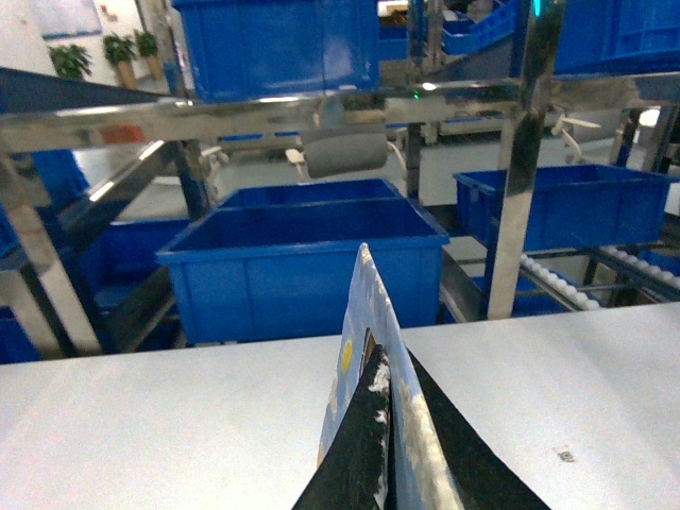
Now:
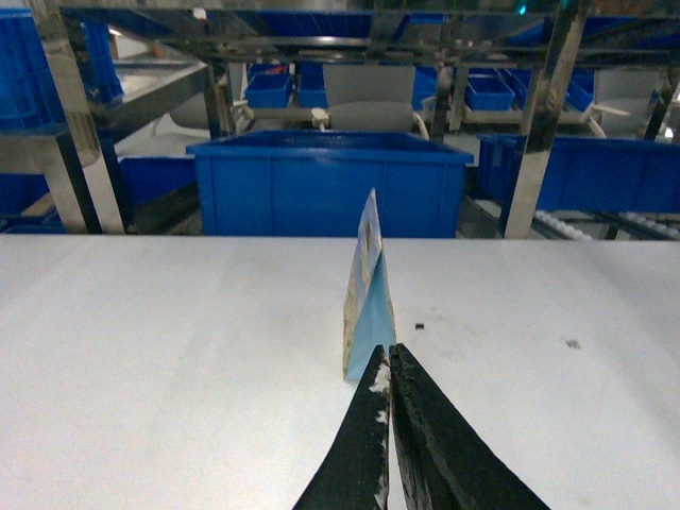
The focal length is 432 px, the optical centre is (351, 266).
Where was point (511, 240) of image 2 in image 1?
[495, 321]
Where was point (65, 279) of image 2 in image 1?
[40, 424]
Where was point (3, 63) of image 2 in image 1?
out of view
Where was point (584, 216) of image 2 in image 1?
[566, 250]
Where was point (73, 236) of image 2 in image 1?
[47, 362]
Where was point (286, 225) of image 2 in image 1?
[266, 320]
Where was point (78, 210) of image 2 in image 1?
[48, 332]
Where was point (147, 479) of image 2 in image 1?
out of view
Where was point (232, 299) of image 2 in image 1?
[216, 432]
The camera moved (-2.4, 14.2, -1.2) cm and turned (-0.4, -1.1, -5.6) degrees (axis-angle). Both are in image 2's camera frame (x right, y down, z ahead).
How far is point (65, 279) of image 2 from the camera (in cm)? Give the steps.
Match in image 1: (40, 424)
Lens distortion: small
Without the rotation = (40, 424) rotated by (0.4, 1.1, 5.6) degrees = (40, 388)
Disparity in y = 388 - 279 = 109 px
Pixels from centre = 388 - 266 = 122 px
Depth = (focal length * move down - pixels from centre * move ahead) / disparity = (432 * 14.2 - 122 * (-1.2)) / 109 = (6134.4 - (-146.4)) / 109 = 6280.8 / 109 = 57.6 cm
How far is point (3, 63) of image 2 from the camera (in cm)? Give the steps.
Match in image 1: out of view, so can't triangulate
Estimated depth ~ 62.3 cm
